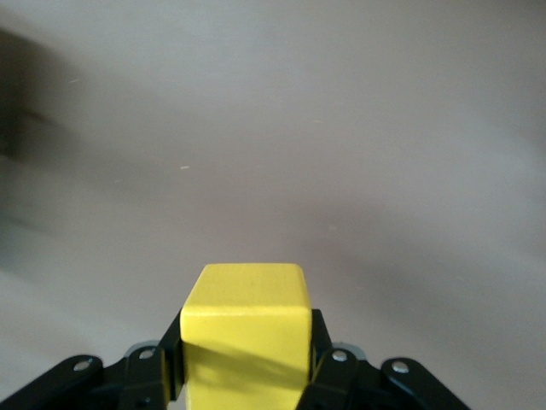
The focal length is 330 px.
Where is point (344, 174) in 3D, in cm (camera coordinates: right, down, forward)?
(9.2, -4.2, 44.0)

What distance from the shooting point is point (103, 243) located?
0.50m

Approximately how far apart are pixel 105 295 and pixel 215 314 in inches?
19.13

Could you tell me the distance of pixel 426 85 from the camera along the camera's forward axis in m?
0.40

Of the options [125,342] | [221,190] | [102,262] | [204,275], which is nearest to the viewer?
[204,275]

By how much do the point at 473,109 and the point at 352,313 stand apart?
0.32 metres

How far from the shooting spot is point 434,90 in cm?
40.1

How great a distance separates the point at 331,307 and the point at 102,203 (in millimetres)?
373

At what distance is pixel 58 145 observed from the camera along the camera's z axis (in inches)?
18.53

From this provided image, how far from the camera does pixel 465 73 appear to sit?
393 millimetres

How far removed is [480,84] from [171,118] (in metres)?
0.39

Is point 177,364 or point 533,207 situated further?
point 533,207

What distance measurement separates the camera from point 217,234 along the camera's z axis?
18.93 inches

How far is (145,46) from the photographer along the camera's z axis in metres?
0.42

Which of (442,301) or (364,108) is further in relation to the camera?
(442,301)

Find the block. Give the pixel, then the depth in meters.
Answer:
[247, 325], 0.126 meters

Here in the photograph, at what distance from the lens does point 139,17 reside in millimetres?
415

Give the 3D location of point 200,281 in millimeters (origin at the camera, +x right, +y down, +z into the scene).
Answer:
(-35, 35, 152)
